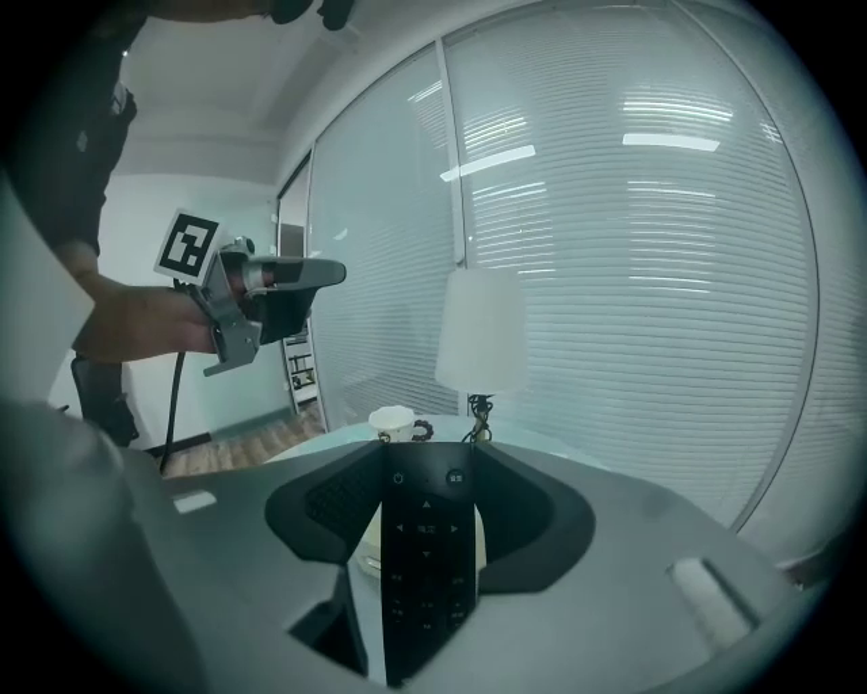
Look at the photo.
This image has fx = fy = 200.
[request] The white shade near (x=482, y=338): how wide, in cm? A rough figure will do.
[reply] My estimate is 12 cm.
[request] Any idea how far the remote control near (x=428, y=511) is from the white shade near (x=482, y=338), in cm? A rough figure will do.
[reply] Around 22 cm, point to point.
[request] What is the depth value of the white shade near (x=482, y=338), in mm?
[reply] It's about 266 mm away.
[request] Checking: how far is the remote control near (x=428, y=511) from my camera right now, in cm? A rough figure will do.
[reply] It's about 8 cm away.
